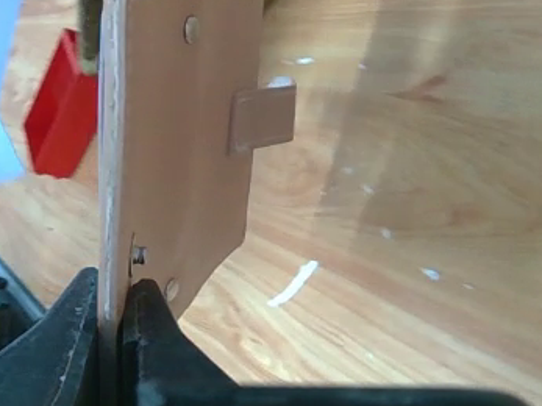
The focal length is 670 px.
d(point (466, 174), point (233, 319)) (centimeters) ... 14
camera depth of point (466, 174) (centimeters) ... 25
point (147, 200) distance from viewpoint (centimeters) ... 13
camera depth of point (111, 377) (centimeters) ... 9
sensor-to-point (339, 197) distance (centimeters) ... 29
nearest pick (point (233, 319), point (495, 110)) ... point (495, 110)
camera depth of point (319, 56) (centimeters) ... 32
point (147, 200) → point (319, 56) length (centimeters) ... 21
